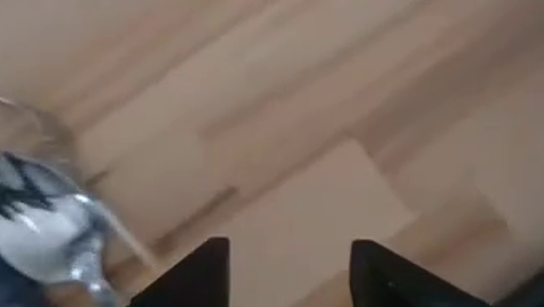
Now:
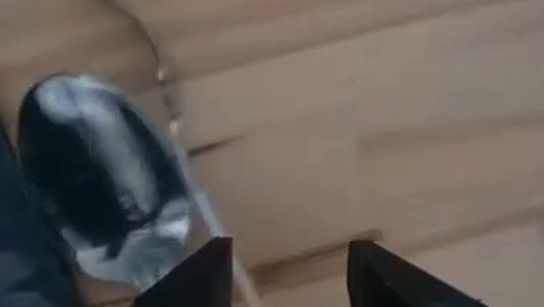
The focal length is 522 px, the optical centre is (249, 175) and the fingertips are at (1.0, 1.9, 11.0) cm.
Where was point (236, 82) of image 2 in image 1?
[108, 126]
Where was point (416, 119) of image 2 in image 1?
[236, 103]
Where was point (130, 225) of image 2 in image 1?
[63, 241]
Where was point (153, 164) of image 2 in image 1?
[67, 198]
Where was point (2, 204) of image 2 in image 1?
out of view
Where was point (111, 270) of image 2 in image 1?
[58, 275]
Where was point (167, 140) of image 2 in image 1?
[73, 180]
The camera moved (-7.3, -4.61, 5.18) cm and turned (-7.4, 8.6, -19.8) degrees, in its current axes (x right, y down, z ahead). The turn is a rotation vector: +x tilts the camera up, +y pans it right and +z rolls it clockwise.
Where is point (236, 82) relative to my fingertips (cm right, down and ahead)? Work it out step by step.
Same point in image 1: (108, 126)
Lens distortion: small
Corrected for the turn = (108, 126) rotated by (7.4, -8.6, 19.8) degrees = (56, -10)
Parallax in x = 56 - 236 = -180 px
Pixels from centre = 56 - 249 = -193 px
Depth = (focal length · move right - pixels from centre · move ahead) / parallax = (522 · (-7.3) - (-193) · 5.18) / (-180) = (-3810.6 - (-999.74)) / (-180) = -2810.86 / (-180) = 15.6 cm
Right of the camera = (x - centre x) · depth / focal length = (236 - 249) · 15.6 / 522 = -0.4 cm
Down from the camera = (y - centre y) · depth / focal length = (82 - 175) · 15.6 / 522 = -2.8 cm
Offset = (right, down, depth) - fingertips = (-0.4, -2.8, 15.6) - (1.0, 1.9, 11.0) = (-1.4, -4.7, 4.6) cm
Between the fingers? no
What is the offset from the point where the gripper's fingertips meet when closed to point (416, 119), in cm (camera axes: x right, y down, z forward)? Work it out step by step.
Same point in image 1: (236, 103)
Lens distortion: small
Corrected for the turn = (236, 103) rotated by (7.4, -8.6, 19.8) degrees = (195, 19)
Parallax in x = 195 - 416 = -221 px
Pixels from centre = 195 - 249 = -54 px
Depth = (focal length · move right - pixels from centre · move ahead) / parallax = (522 · (-7.3) - (-54) · 5.18) / (-221) = (-3810.6 - (-279.72)) / (-221) = -3530.88 / (-221) = 16.0 cm
Right of the camera = (x - centre x) · depth / focal length = (416 - 249) · 16.0 / 522 = 5.1 cm
Down from the camera = (y - centre y) · depth / focal length = (119 - 175) · 16.0 / 522 = -1.7 cm
Offset = (right, down, depth) - fingertips = (5.1, -1.7, 16.0) - (1.0, 1.9, 11.0) = (4.1, -3.6, 5.0) cm
Between the fingers? no
